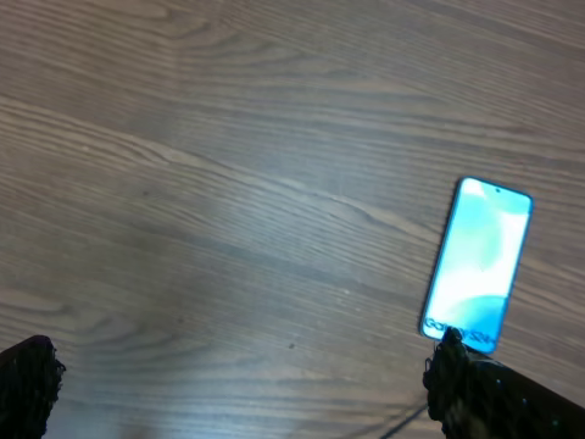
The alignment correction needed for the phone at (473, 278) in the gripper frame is 21 cm to the right and 14 cm down.
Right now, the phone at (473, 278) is 35 cm from the gripper tips.
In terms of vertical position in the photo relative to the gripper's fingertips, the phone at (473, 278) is further up.
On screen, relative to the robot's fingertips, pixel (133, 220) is higher.
